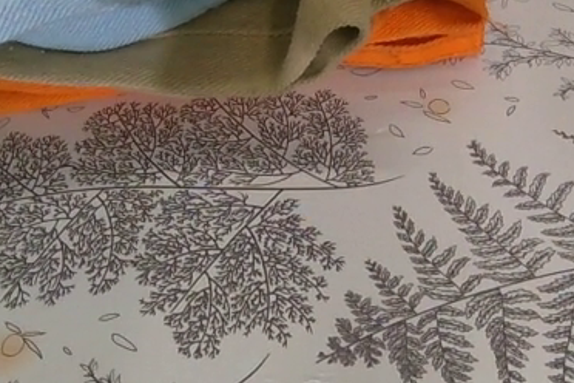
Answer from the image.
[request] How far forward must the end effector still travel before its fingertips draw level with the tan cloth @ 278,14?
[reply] 4 in
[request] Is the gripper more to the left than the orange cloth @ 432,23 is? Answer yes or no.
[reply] yes
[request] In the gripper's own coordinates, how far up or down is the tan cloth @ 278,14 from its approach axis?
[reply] up by 1 in
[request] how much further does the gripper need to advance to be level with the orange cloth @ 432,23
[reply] 5 in
